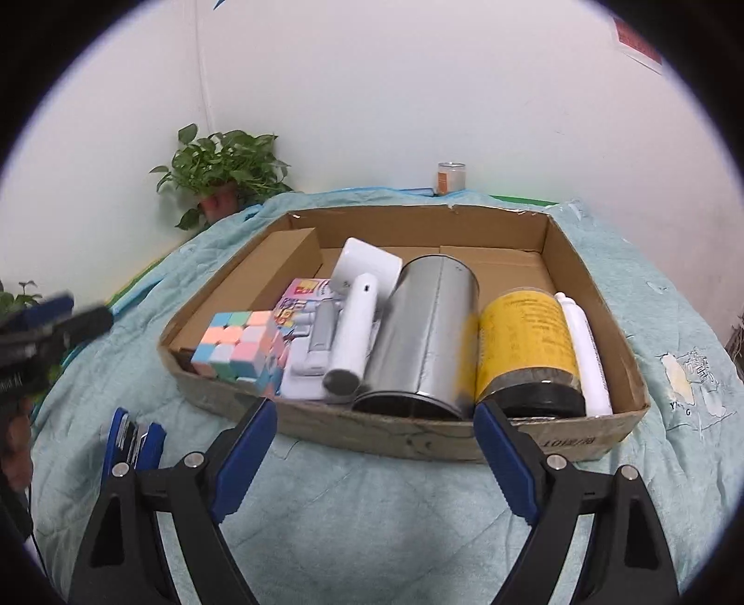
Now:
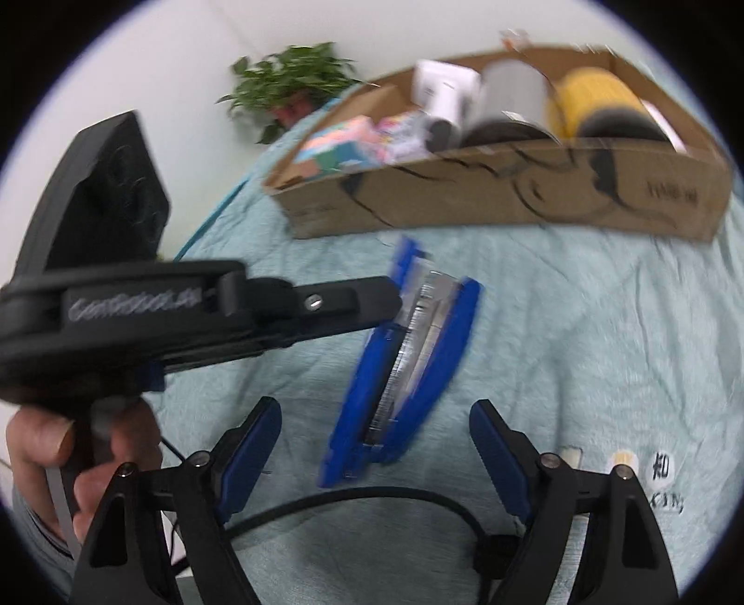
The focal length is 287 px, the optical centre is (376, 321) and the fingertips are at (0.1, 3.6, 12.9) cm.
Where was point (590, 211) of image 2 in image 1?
[481, 457]
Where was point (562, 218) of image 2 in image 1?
[452, 460]
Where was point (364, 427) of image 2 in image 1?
out of view
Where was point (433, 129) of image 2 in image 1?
[335, 374]
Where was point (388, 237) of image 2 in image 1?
[278, 445]
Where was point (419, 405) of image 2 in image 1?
out of view
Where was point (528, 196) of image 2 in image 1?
[421, 448]
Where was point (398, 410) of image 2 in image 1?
out of view
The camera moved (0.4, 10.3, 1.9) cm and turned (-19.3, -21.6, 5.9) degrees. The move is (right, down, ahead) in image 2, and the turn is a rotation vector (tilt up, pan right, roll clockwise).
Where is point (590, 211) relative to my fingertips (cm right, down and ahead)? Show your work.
In image 1: (481, 457)
Lens distortion: too large to triangulate
Estimated depth ≈ 14.3 cm
Right of the camera ≈ 14.5 cm
Down from the camera ≈ -7.5 cm
From the fingertips = (right, down, depth) - fingertips = (14.5, -7.5, 14.3) - (0.1, 3.6, 12.9) = (14.4, -11.1, 1.4) cm
Between the fingers? no
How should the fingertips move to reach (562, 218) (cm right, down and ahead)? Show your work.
In image 1: (452, 460)
Lens distortion: too large to triangulate
Estimated depth ≈ 16.1 cm
Right of the camera ≈ 13.1 cm
Down from the camera ≈ -7.3 cm
From the fingertips = (right, down, depth) - fingertips = (13.1, -7.3, 16.1) - (0.1, 3.6, 12.9) = (13.0, -10.9, 3.2) cm
Between the fingers? no
